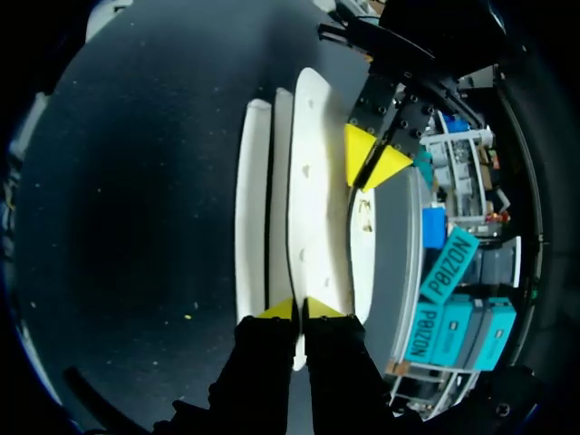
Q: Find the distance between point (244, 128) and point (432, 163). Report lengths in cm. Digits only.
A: 284.0
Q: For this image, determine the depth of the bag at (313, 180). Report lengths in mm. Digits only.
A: 110
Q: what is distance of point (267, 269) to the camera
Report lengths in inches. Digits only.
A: 5.6
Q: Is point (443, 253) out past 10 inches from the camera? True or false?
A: True
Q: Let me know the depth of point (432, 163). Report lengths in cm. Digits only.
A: 210.4
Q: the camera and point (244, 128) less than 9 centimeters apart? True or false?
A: False
